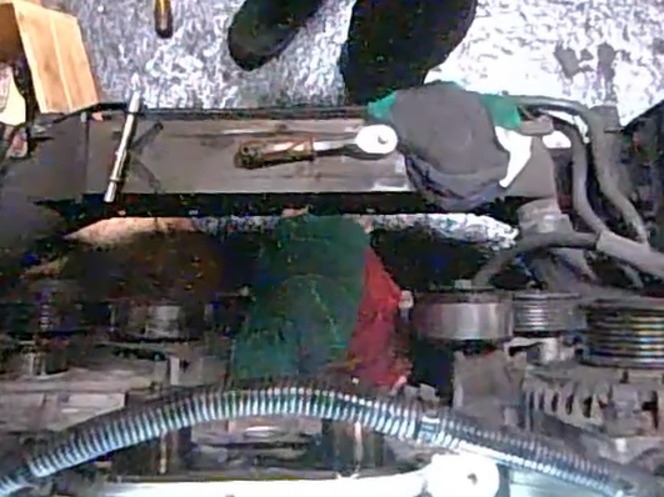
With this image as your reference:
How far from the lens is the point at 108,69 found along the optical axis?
1.382m

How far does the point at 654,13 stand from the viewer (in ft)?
4.557

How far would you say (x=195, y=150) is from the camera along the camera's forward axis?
0.915m

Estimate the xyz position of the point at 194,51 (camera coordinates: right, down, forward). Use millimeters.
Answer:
(-255, -366, 1384)

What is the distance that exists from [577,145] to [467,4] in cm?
24.6

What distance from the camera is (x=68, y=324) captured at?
63.4 cm

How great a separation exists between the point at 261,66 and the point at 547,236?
0.672 meters

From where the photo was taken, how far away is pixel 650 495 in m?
0.353

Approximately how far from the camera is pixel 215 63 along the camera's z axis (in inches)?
54.41

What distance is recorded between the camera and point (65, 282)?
2.146ft

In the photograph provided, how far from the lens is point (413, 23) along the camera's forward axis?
87.5cm

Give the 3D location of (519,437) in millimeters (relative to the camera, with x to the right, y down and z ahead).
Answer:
(78, 77, 339)

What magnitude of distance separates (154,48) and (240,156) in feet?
1.923

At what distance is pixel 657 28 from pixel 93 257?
45.12 inches

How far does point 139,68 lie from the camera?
1380 mm

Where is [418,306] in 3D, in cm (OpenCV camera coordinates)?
(6.7, 4.2, 62.5)

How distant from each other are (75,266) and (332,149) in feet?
1.131
